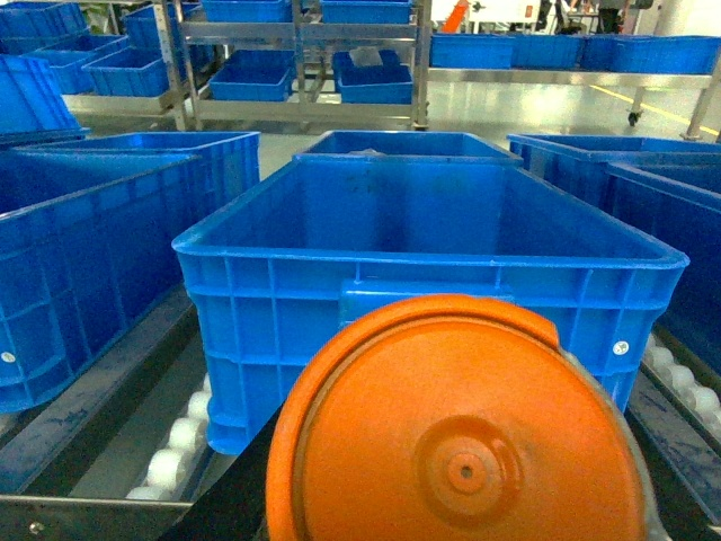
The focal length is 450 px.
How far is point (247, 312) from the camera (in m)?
0.283
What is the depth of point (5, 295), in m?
0.341
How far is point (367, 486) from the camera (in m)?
0.074
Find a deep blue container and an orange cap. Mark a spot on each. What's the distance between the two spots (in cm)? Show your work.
Deep blue container: pixel (481, 219), depth ≈ 67.5 cm
Orange cap: pixel (419, 438), depth ≈ 7.7 cm
Difference in the image plane ≈ 20.0 cm
Depth difference = 67.5 - 7.7 = 59.8 cm
Straight-line distance = √(difference in the image plane² + depth difference²) = √(20.0² + 59.8²) = 63.1 cm
